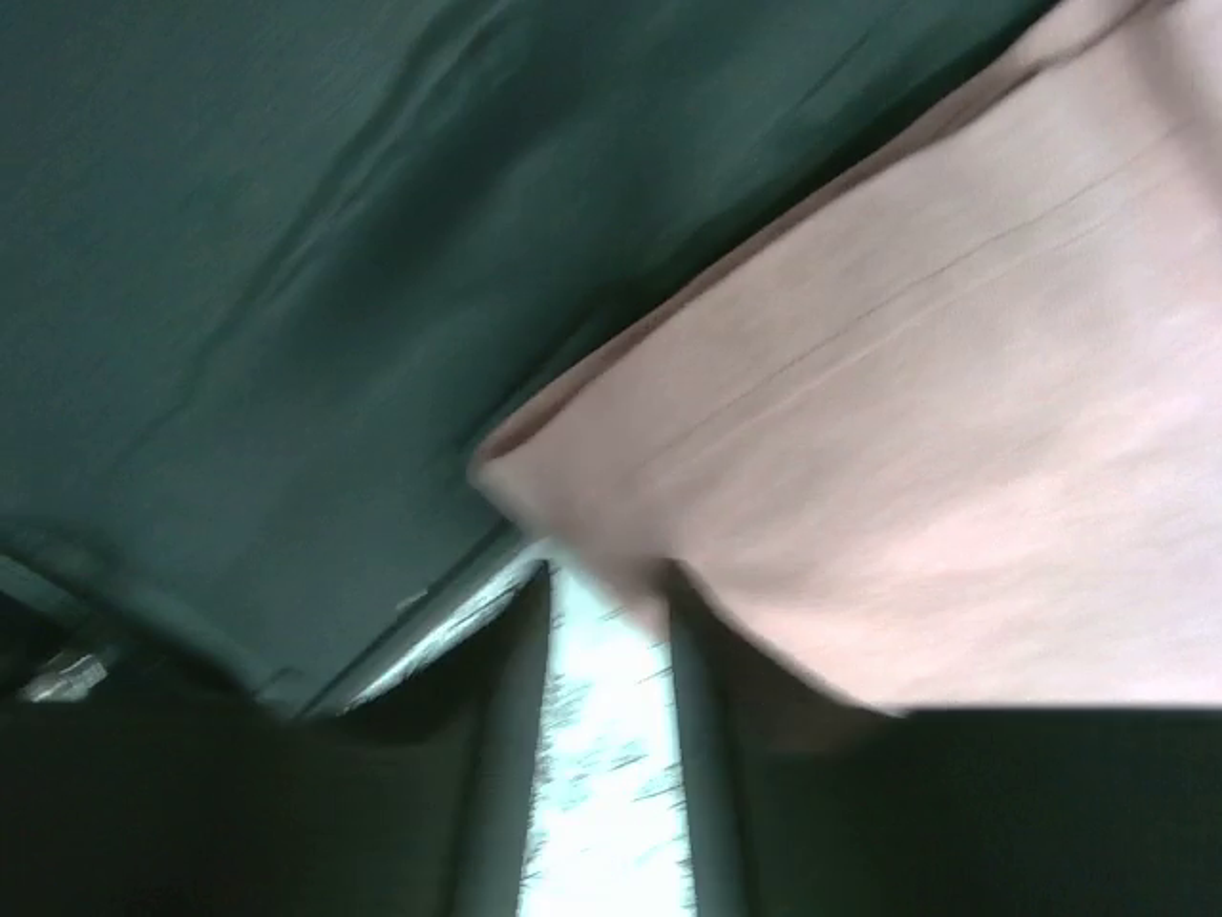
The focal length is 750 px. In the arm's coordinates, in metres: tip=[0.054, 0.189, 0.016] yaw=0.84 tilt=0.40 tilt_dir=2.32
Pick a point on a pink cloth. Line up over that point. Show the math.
Pink cloth: pixel (919, 428)
Where the gripper would land: (604, 563)
Gap right in the picture ≈ 0.058 m
Gap up in the picture ≈ 0.028 m
Picture right, in the arm's axes = (cos(yaw), sin(yaw)) = (cos(0.84), sin(0.84)) = (0.667, 0.745)
Picture up, in the arm's axes = (-sin(yaw), cos(yaw)) = (-0.745, 0.667)
Move = gap right * picture right + gap up * picture up = 0.058 * (0.667, 0.745) + 0.028 * (-0.745, 0.667) = (0.018, 0.062) m
New position = tip + move = (0.054, 0.189) + (0.018, 0.062) = (0.072, 0.251) m
Length of the move = sqrt(0.018^2 + 0.062^2) = 0.065 m
Already lined up (within 0.02 m)? 0.065 >= 0.02, so no
